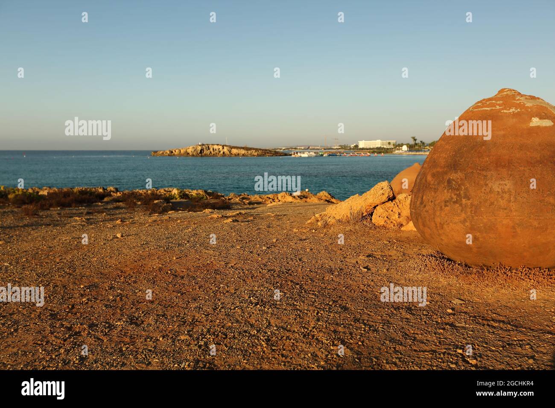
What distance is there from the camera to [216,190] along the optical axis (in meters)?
39.4

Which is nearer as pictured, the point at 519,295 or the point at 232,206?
the point at 519,295

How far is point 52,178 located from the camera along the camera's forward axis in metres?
58.9

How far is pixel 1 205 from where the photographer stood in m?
18.0

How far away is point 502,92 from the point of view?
22.1ft

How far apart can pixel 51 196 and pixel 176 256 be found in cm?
1462

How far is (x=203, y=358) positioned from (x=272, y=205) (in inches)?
572

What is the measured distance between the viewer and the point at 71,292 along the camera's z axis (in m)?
6.30

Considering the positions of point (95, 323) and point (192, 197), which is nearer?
point (95, 323)

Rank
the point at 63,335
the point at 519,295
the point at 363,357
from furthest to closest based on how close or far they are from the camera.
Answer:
the point at 519,295 > the point at 63,335 > the point at 363,357

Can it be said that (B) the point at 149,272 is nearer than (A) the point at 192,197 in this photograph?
Yes

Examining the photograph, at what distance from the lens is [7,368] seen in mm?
3959

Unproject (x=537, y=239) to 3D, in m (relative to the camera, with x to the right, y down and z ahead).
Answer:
(4.25, 0.58, 5.66)

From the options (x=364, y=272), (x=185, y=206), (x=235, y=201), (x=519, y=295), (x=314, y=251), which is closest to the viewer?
(x=519, y=295)

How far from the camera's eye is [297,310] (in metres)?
5.28

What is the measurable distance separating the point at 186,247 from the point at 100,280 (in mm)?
2664

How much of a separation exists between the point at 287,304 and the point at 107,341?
257cm

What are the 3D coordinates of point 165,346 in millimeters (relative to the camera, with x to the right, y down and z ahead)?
(-1401, 1785, 4332)

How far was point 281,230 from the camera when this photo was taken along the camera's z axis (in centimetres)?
1103

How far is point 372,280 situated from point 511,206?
2613 millimetres

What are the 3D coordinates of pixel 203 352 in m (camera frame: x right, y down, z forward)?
(-0.89, 1.79, 4.17)

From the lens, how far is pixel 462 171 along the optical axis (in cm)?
613

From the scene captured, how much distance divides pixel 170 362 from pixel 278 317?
1.66 meters
